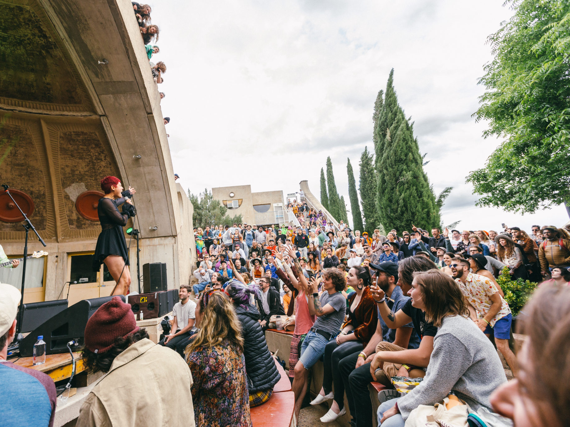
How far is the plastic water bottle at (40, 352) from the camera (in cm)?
313.0
